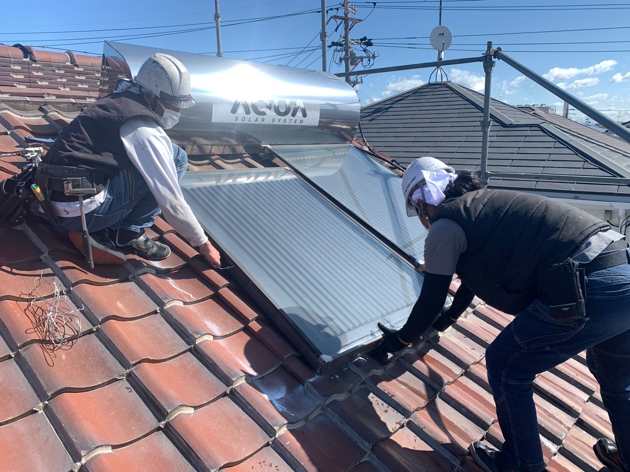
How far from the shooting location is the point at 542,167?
782cm

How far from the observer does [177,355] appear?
1.92 meters

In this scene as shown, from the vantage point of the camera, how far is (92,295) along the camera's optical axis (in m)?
2.03

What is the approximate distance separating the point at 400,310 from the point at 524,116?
9.70 metres

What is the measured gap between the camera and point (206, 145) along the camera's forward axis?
3.58 meters

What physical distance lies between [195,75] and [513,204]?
242 centimetres

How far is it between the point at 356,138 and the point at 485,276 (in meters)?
4.40

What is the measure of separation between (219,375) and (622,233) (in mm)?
8028

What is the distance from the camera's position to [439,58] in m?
10.5

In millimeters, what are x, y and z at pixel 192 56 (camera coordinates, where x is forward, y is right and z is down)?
(3482, -950, -1385)

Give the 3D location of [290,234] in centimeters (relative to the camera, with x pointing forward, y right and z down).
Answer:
(272, -15, -1)

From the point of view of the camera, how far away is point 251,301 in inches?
94.0

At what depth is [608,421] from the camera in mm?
2482

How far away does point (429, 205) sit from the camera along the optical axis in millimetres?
2219

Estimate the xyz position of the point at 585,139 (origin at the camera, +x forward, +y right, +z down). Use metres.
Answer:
(9.14, 5.48, -1.95)

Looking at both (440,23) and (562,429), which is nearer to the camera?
(562,429)

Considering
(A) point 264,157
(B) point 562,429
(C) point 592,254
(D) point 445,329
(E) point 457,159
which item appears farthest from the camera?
(E) point 457,159

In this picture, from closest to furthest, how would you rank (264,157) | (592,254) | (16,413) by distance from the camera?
(16,413) → (592,254) → (264,157)

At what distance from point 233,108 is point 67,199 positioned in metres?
1.67

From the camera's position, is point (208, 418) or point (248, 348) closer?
point (208, 418)

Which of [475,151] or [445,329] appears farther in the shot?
[475,151]

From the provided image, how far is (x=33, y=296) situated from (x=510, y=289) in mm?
2066

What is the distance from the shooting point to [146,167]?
2.23 meters
